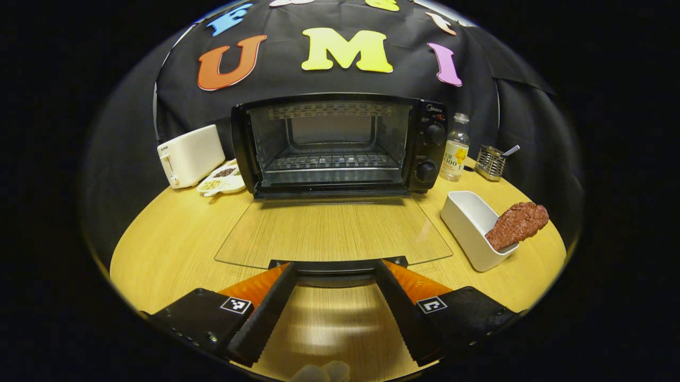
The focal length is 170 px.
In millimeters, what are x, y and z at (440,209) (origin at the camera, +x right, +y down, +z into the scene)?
(168, 30, 247)

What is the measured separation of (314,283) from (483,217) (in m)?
0.254

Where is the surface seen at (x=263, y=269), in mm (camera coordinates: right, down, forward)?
(-84, 95, 157)

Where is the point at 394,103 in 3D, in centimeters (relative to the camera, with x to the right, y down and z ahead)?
(7.5, -13.9, 19.1)

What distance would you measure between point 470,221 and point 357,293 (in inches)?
6.16

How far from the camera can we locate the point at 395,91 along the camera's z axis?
48.2 cm

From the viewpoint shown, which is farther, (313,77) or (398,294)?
(313,77)

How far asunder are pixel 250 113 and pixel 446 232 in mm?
338

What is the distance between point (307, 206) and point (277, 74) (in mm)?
530

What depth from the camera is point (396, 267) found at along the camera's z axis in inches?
4.90

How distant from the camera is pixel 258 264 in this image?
0.533 ft

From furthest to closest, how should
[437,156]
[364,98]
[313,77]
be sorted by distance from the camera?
[313,77], [437,156], [364,98]

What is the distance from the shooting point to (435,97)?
493 millimetres

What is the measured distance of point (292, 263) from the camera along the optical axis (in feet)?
0.453

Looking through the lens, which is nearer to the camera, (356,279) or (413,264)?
(356,279)

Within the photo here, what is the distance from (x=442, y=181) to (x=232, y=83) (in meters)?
0.737

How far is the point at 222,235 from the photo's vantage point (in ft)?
0.648

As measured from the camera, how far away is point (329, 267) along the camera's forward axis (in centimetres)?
14.1

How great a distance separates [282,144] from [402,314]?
0.393 metres

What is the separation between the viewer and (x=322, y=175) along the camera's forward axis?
27.2 centimetres

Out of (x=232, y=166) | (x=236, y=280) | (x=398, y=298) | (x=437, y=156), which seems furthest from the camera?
(x=232, y=166)

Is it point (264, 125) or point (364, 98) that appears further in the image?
point (264, 125)

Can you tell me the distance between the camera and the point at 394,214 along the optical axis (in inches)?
9.61
